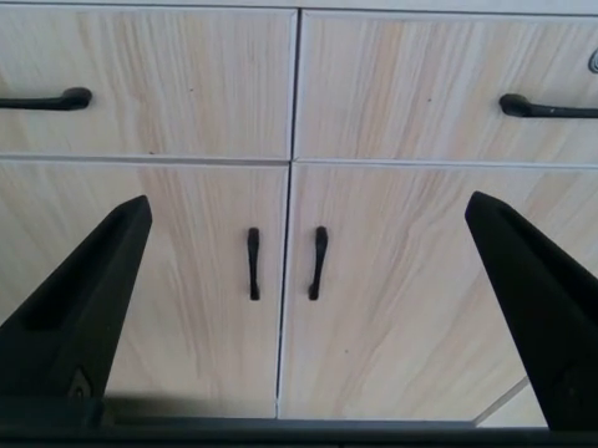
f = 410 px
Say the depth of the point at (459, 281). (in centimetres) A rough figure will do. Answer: approximately 58 cm
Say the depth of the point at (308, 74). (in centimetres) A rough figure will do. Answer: approximately 31 cm
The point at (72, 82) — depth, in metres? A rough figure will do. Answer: approximately 0.31 m
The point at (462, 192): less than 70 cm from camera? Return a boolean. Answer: true
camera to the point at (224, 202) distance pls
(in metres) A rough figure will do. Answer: approximately 0.42 m
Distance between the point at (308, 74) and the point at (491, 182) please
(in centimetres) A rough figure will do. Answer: approximately 24 cm
